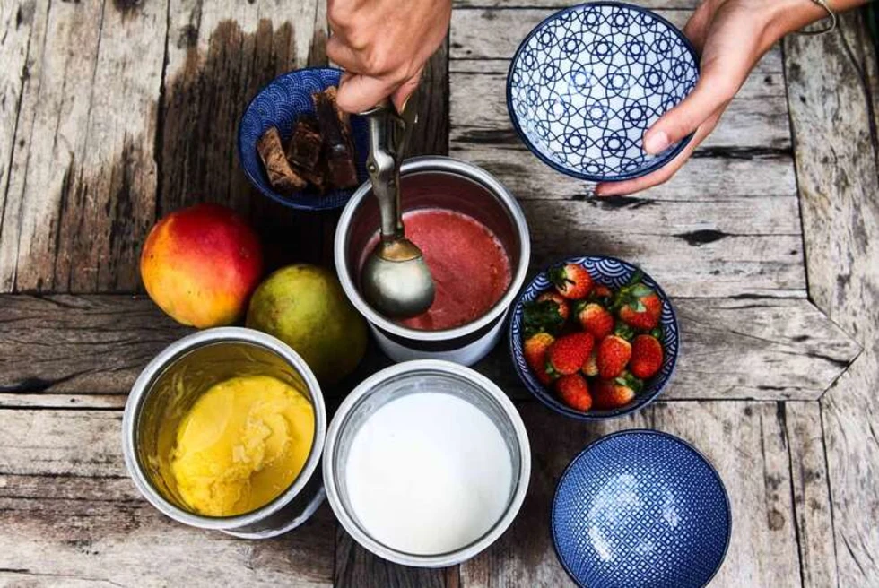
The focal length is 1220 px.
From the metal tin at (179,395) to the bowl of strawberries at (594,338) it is 29.5 cm.
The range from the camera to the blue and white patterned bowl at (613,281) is 89.9 cm.
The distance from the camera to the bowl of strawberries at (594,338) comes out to 88.0 cm.
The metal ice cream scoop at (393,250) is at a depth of 81.2 cm.
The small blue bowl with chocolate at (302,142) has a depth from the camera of 90.0 cm.
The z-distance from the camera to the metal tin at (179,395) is 82.4 cm.
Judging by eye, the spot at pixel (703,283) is 93.9 cm from the camera.
